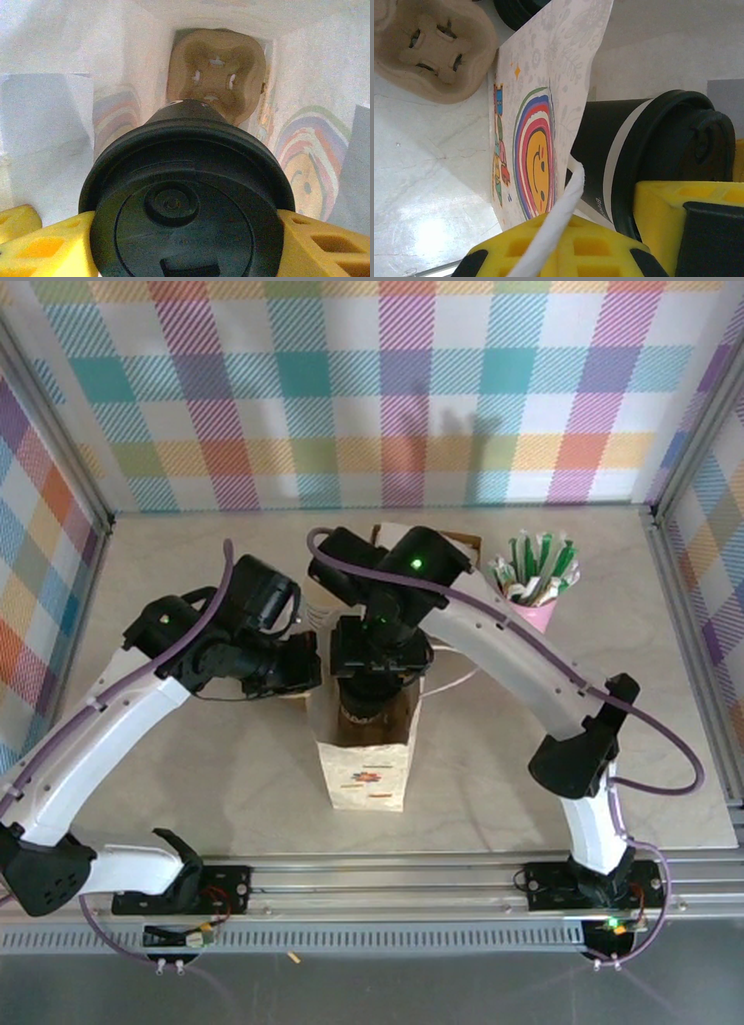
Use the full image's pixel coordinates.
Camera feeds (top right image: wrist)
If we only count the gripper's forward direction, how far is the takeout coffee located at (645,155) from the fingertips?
1.4 centimetres
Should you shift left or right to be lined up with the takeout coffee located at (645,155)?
Right
